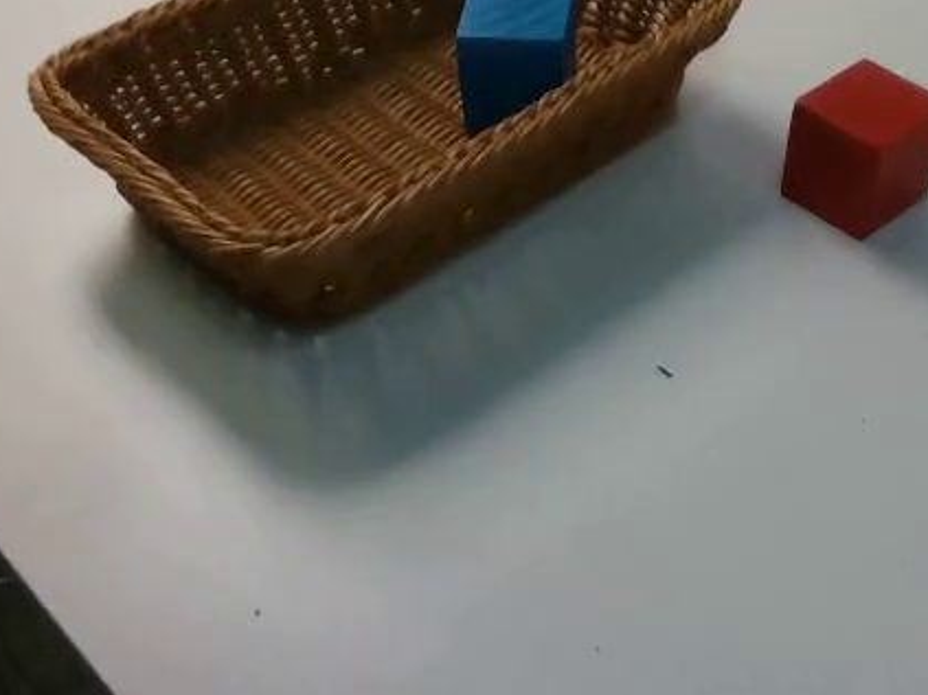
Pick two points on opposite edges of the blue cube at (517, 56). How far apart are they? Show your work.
True span ≈ 5.3 cm
Edge pixels: (456, 55), (572, 58)
Apparent span = √((572 − 456)² + (58 − 55)²) = 116 px
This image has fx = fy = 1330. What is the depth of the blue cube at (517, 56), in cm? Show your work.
Distance = focal length × true span ÷ apparent span = 1330 × 5.3 ÷ 116 = 60.8 cm
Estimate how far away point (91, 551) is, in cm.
49.5
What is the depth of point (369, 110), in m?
0.67
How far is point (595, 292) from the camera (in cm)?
58.4
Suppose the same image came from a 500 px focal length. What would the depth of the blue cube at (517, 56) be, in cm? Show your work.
Distance = focal length × true span ÷ apparent span = 500 × 5.3 ÷ 116 = 22.8 cm
